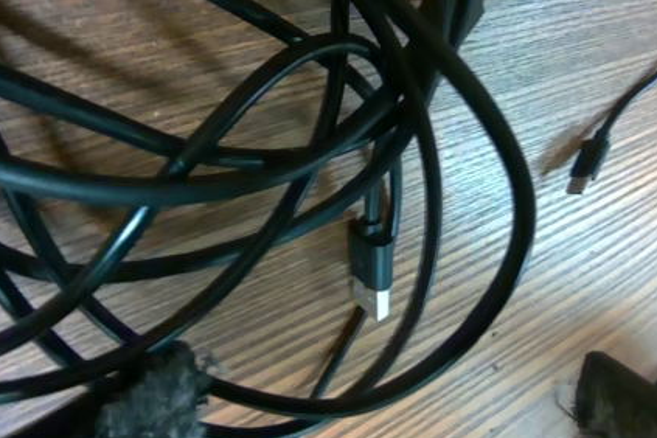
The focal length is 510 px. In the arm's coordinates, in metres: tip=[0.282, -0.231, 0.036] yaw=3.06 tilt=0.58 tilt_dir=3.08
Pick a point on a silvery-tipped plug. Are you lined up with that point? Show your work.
Silvery-tipped plug: pixel (373, 274)
Spot straight below the gripper: (286, 251)
Gap right in the image ~ 0.021 m
Gap up in the image ~ -0.009 m
Image right, in the arm's axes = (cos(yaw), sin(yaw)) = (cos(3.06), sin(3.06)) = (-0.997, 0.082)
Image up, in the arm's axes = (-sin(yaw), cos(yaw)) = (-0.082, -0.997)
Move = gap right * image right + gap up * image up = 0.021 * (-0.997, 0.082) + (-0.009) * (-0.082, -0.997) = (-0.020, 0.011) m
Goal = tip + move = (0.282, -0.231) + (-0.020, 0.011) = (0.262, -0.220) m
Distance to move = sqrt((-0.020)**2 + 0.011**2) = 0.023 m
Lined up (within 0.02 m)? 0.023 >= 0.02, so no
